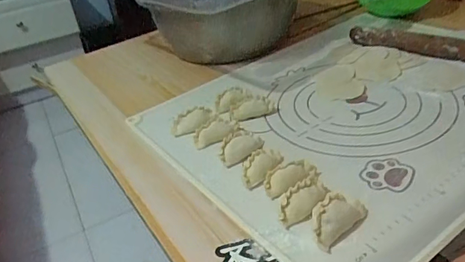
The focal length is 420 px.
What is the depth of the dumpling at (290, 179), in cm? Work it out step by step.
Edges: (267, 195), (313, 165)
Physical size ≈ 5.4 cm
Size in the image = √((313 - 267)² + (195 - 165)²) = 55 px
Distance from the camera = focal length · physical size / size in the image = 420 · 5.4 / 55 = 41.2 cm
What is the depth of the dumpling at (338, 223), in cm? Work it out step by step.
Edges: (318, 246), (362, 203)
Physical size ≈ 5.3 cm
Size in the image = √((362 - 318)² + (246 - 203)²) = 62 px
Distance from the camera = focal length · physical size / size in the image = 420 · 5.3 / 62 = 35.9 cm
